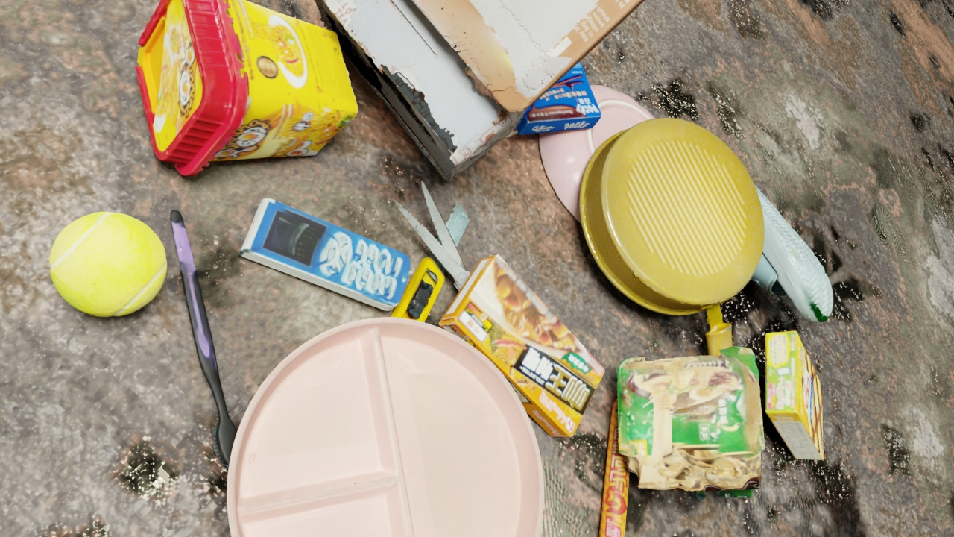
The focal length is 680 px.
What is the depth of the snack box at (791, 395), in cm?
70.8
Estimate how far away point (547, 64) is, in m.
0.678
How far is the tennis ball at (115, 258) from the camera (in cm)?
42.7
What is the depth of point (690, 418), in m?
0.550
